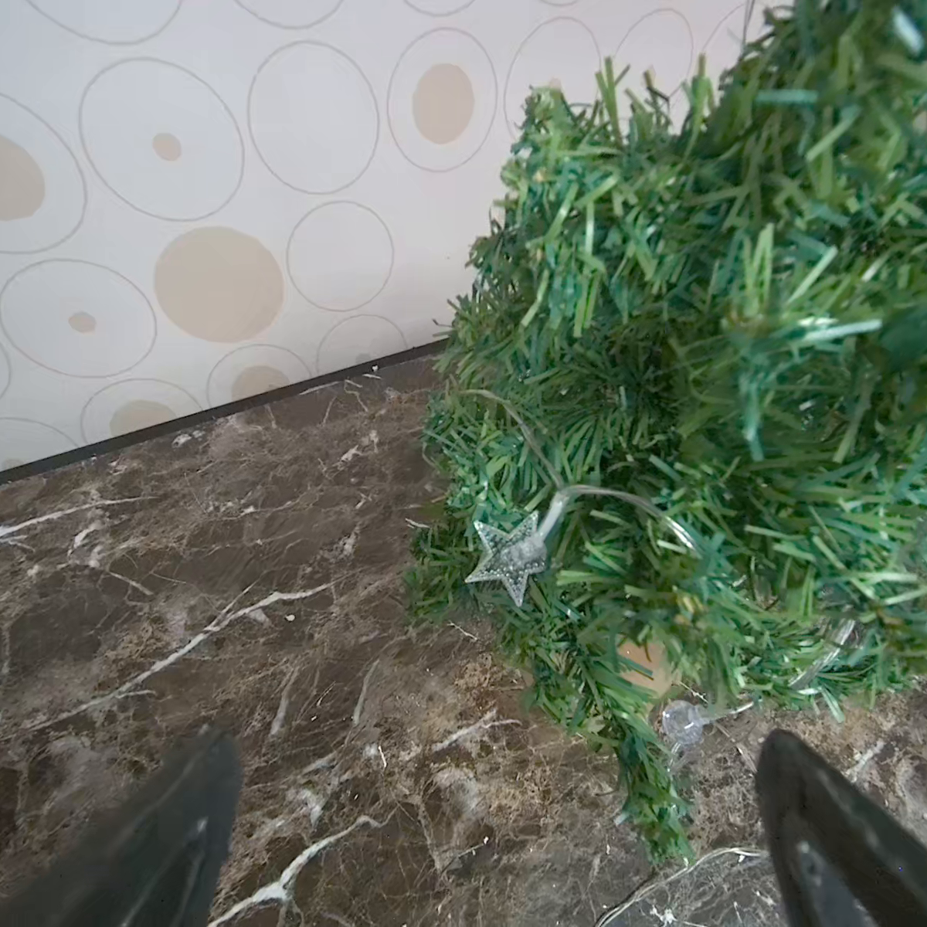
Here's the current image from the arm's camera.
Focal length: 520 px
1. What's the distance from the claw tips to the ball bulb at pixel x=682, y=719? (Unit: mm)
315 millimetres.
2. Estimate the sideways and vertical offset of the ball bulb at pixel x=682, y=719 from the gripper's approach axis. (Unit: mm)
Right by 128 millimetres, down by 222 millimetres.
